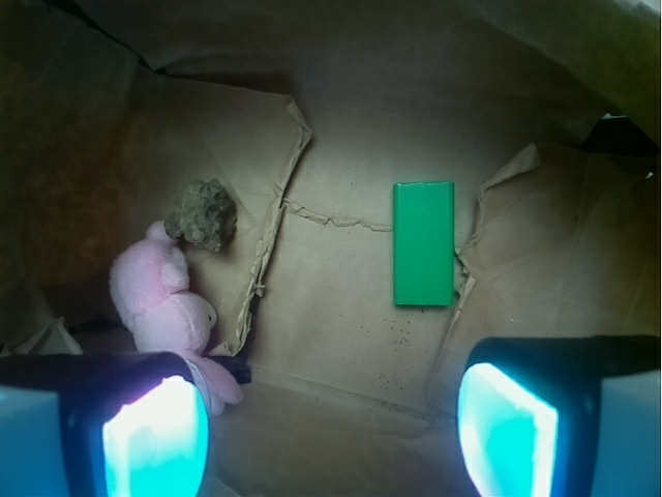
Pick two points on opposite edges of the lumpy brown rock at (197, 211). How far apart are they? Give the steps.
Actual size ≈ 3.1 cm
Edges: (178, 197), (230, 235)
Apparent size = √((230 - 178)² + (235 - 197)²) = 64 px
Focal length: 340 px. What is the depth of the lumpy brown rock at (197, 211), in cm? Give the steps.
Depth = focal length × actual size / apparent size = 340 × 3.1 / 64 = 16.5 cm
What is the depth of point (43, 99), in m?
0.130
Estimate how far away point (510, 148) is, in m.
0.171
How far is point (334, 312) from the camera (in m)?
0.175
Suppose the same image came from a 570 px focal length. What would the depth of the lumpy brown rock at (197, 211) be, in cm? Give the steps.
Depth = focal length × actual size / apparent size = 570 × 3.1 / 64 = 27.6 cm
